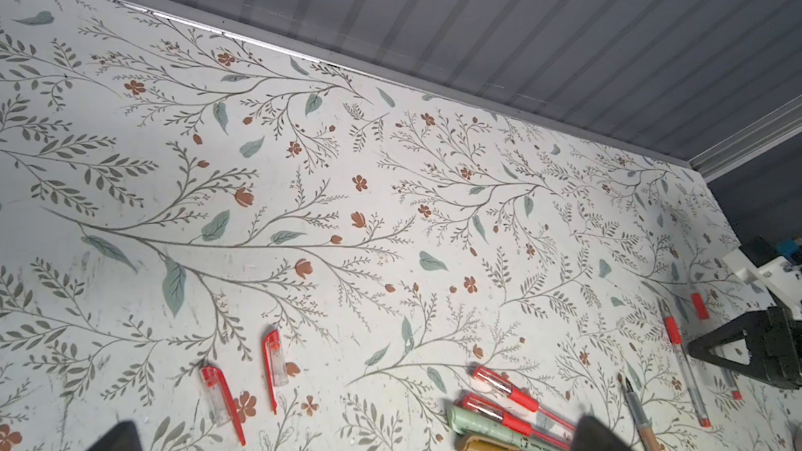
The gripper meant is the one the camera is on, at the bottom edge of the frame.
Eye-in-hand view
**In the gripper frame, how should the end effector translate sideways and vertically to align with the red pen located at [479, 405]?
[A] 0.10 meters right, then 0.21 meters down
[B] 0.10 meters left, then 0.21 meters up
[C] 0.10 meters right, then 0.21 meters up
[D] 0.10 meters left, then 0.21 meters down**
A

